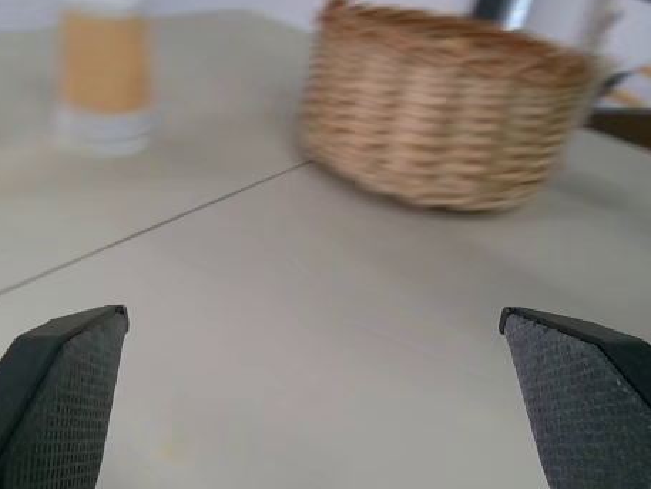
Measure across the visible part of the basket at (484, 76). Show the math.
Real size ≈ 20.0 cm
Edge pixels: (308, 76), (601, 76)
Size in the image = 601 - 308 = 293 px
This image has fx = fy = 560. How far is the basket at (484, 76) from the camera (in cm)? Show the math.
Distance from the camera = focal length * real size / size in the image = 560 * 20.0 / 293 = 38.2 cm
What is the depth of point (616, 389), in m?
0.071
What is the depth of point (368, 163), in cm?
38.7
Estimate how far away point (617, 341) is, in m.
0.076
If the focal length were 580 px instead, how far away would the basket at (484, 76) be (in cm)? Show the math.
Distance from the camera = focal length * real size / size in the image = 580 * 20.0 / 293 = 39.6 cm
